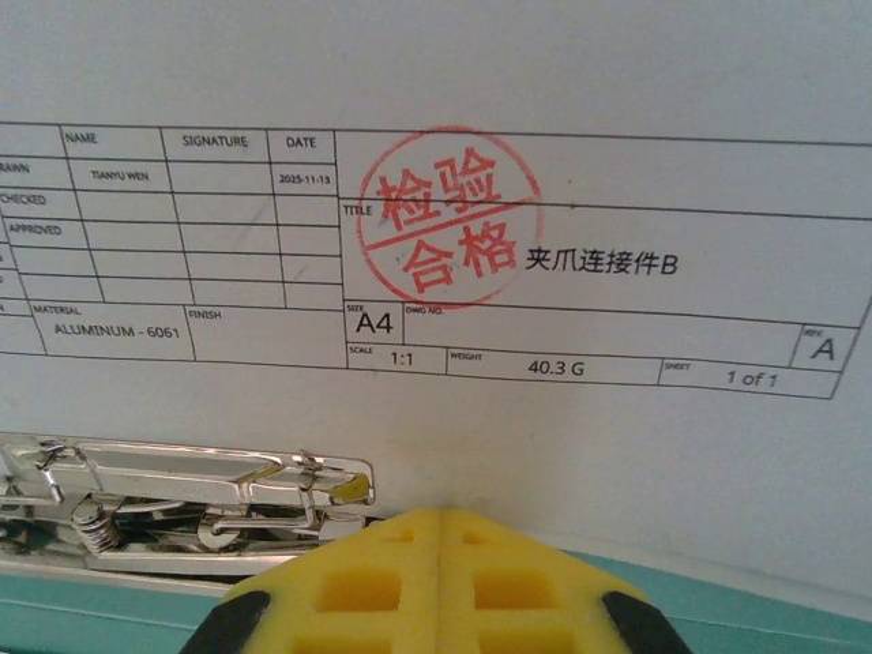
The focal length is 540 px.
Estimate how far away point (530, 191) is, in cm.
7.0
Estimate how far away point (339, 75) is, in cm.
6.7
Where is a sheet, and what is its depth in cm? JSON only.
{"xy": [613, 463], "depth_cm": 8.7}
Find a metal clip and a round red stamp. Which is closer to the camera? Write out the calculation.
Metal clip: pixel (177, 493), depth ≈ 9.8 cm
Round red stamp: pixel (447, 235), depth ≈ 7.3 cm
Compare the depths: 7.3 < 9.8
Closer to the camera: round red stamp
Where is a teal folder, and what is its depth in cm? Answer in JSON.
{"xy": [763, 613], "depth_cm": 9.6}
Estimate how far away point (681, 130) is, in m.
0.065
